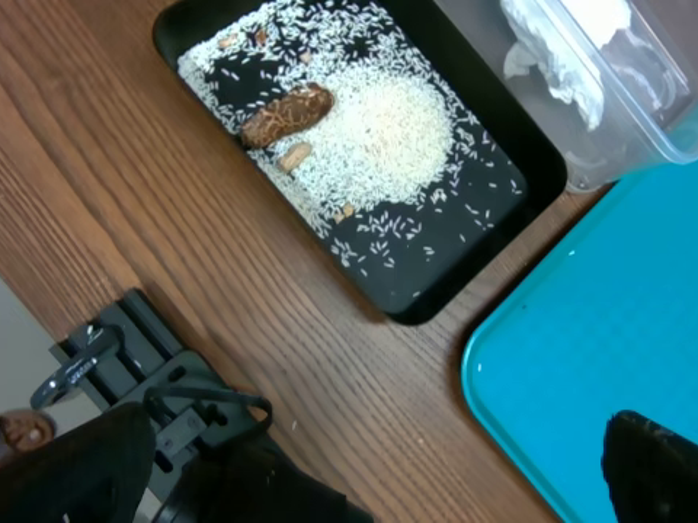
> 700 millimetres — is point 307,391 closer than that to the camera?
Yes
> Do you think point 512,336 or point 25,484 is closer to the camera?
Point 25,484
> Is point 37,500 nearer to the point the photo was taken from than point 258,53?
Yes
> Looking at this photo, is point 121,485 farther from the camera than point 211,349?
No
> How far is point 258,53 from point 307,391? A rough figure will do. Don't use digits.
Two hundred fifty-three millimetres
